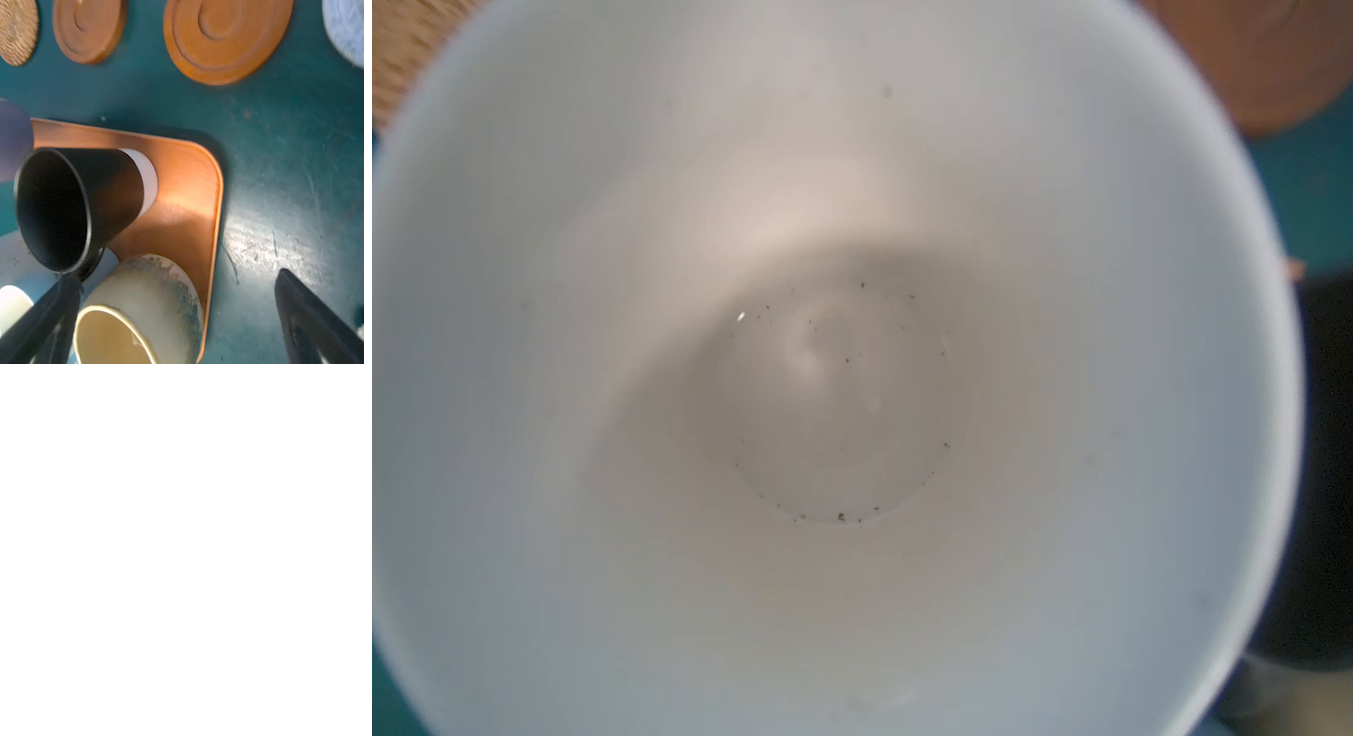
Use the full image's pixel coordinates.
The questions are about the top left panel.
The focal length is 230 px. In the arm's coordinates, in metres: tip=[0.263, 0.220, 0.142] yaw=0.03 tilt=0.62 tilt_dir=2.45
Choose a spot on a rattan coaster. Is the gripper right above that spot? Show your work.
Rattan coaster: pixel (16, 23)
Going straight down, the gripper lands at: (236, 203)
Offset right in the picture ≈ -0.315 m
Offset up in the picture ≈ 0.210 m
Picture right, in the arm's axes = (cos(yaw), sin(yaw)) = (cos(0.03), sin(0.03)) = (1.000, 0.030)
Picture up, in the arm's axes = (-sin(yaw), cos(yaw)) = (-0.030, 1.000)
Move = offset right × picture right + offset up × picture up = -0.315 × (1.000, 0.030) + 0.210 × (-0.030, 1.000) = (-0.321, 0.201) m
New position = tip + move = (0.263, 0.220) + (-0.321, 0.201) = (-0.058, 0.421) m
Distance to move = √((-0.321)² + 0.201²) = 0.379 m
Lined up (within 0.02 m)? 0.379 ≥ 0.02, so no
